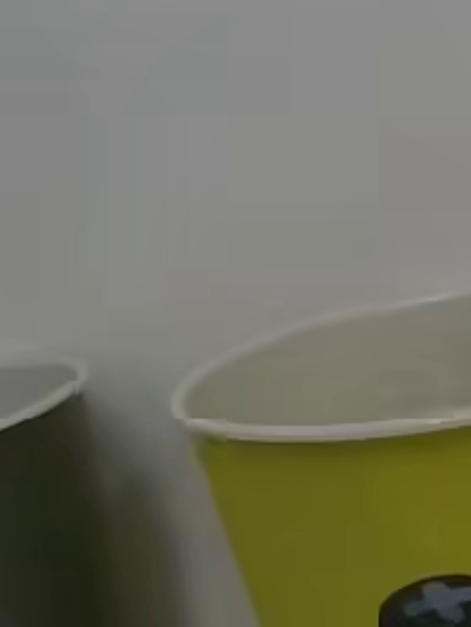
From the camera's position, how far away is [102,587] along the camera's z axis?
0.448m

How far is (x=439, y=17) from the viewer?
0.416m

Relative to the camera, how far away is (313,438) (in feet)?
0.895

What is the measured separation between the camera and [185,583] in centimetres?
52.8

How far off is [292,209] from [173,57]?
0.089 m

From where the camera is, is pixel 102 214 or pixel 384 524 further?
pixel 102 214

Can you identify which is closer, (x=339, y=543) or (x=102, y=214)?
(x=339, y=543)

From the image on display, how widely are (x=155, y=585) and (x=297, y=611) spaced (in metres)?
0.239

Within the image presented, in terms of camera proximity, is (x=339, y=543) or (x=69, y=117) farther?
(x=69, y=117)

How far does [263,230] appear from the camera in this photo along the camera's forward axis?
0.463 metres

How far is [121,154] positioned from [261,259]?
0.085 m

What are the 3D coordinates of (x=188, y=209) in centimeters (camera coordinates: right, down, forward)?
(-2.2, -5.0, 47.2)

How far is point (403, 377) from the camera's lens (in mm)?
440

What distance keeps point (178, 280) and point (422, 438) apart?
24.2cm

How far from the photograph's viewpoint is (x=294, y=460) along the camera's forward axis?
0.282 meters

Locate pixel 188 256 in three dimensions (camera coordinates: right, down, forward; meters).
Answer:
(-0.023, -0.027, 0.478)

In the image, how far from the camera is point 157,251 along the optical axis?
1.583 ft

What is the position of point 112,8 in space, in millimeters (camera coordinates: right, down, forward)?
(-56, -141, 461)

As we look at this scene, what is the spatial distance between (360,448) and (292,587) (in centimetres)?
7.0

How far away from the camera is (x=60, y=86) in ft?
1.567

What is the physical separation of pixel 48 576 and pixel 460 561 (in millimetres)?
206
